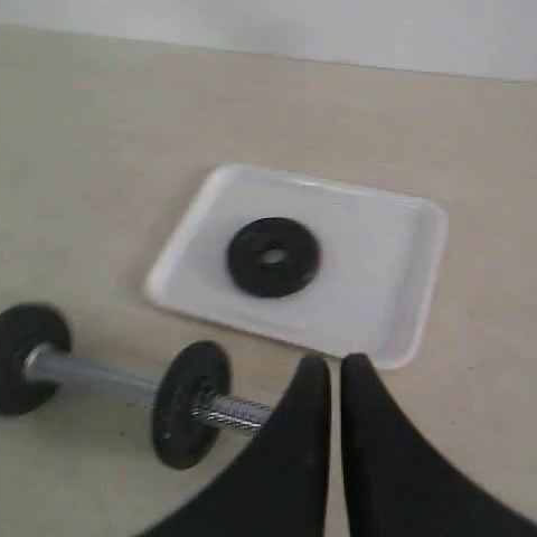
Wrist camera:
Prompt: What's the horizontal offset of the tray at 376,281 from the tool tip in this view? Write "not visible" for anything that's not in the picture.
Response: 3.8 centimeters to the right

